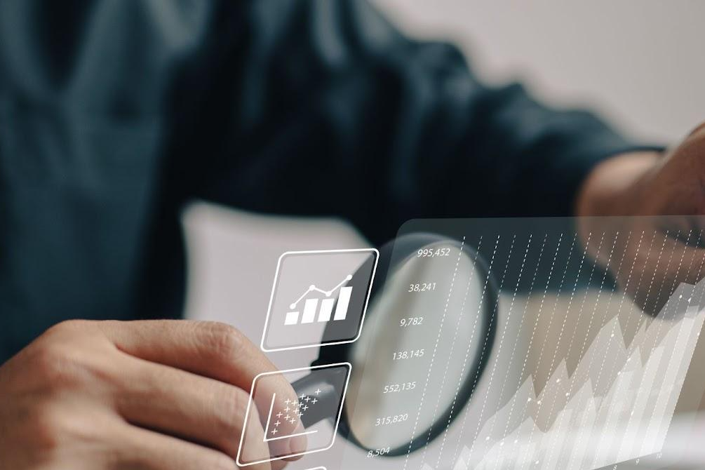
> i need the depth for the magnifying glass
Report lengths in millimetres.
Around 442 mm
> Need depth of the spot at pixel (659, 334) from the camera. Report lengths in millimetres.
Around 497 mm
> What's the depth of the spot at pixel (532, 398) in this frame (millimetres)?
Around 477 mm
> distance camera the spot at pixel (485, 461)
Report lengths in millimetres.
Around 473 mm
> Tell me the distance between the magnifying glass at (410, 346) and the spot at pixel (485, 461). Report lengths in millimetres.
Around 59 mm
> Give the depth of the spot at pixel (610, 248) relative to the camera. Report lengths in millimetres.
Around 499 mm
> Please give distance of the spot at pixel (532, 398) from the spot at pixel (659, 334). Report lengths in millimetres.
Around 61 mm
